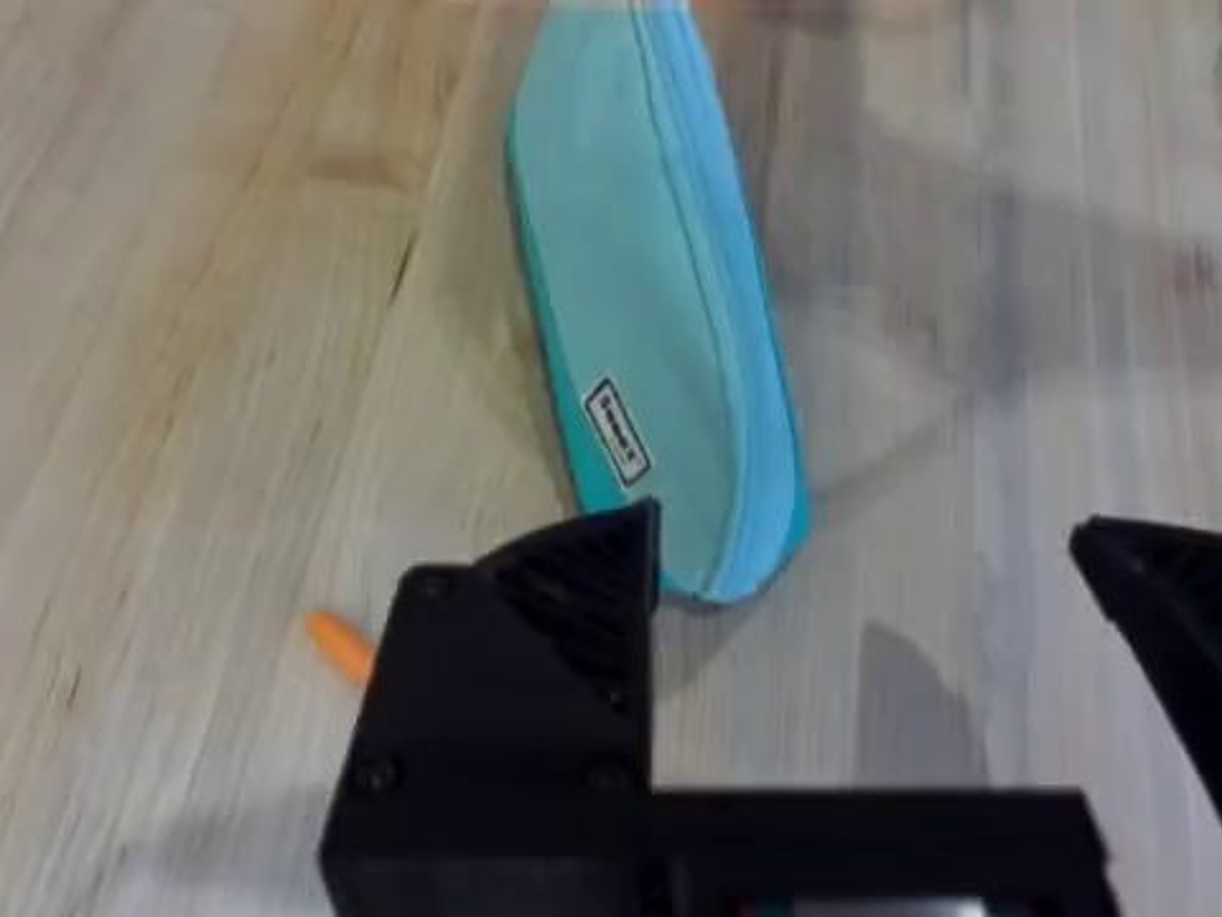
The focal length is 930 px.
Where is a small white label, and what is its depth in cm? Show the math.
Pixel: (607, 408)
Endpoints: (596, 387), (638, 477)
Size in pixels = sqrt((638 - 596)**2 + (477 - 387)**2) = 99 px
True size ~ 3.3 cm
Depth = focal length * true size / size in pixels = 930 * 3.3 / 99 = 31.0 cm
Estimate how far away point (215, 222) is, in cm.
34.8
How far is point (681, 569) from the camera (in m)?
0.285
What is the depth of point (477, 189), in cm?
37.4
